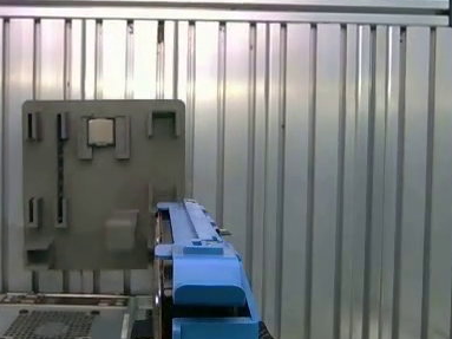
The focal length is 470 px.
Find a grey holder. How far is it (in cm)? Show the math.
Position in the image: (103, 161)
Edges: (103, 100), (103, 268)
Span in the image = 268 − 100 = 168 px
Actual span ≈ 21.6 cm
Depth = focal length × actual span ÷ span in the image = 470 × 21.6 ÷ 168 = 60.4 cm
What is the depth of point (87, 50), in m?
0.606
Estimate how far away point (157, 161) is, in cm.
60.0
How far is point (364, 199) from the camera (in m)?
0.617
